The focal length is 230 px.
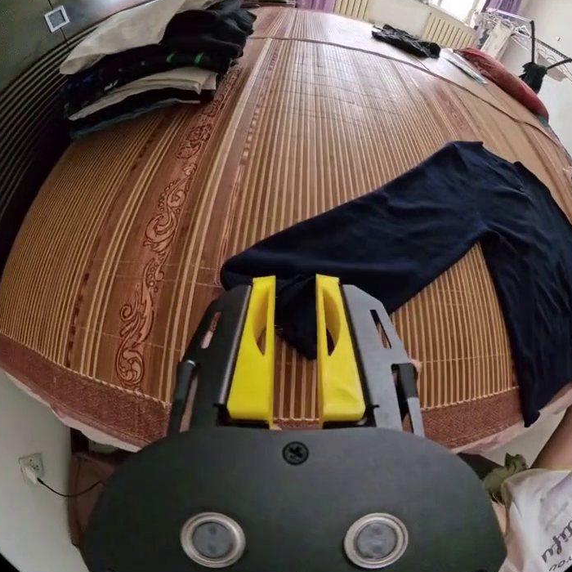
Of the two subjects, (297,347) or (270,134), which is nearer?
(297,347)

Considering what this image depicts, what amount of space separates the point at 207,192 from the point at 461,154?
0.61 metres

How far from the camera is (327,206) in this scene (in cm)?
34.5

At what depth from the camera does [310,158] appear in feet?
1.23

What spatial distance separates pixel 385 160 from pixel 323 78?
1.170 ft

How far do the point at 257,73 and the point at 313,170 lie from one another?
417 millimetres

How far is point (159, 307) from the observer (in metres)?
0.28

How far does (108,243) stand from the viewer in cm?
30.7

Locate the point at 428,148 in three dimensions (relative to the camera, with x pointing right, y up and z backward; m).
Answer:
(0.342, 0.328, -0.427)

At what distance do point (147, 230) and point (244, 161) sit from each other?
0.20 metres

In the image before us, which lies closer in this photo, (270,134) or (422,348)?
(422,348)

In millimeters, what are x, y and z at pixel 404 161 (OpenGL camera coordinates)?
(246, 258, -399)

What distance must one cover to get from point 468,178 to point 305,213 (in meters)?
0.43

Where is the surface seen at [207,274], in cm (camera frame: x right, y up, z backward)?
(-10.4, 1.6, -29.7)

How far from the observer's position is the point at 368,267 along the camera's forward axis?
312 mm

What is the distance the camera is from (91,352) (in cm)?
25.3

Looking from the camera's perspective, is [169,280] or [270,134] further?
[270,134]

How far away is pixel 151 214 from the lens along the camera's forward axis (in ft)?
1.06

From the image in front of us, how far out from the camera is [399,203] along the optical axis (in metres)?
0.36

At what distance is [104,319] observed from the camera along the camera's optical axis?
0.27m

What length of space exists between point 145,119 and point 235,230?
0.44m
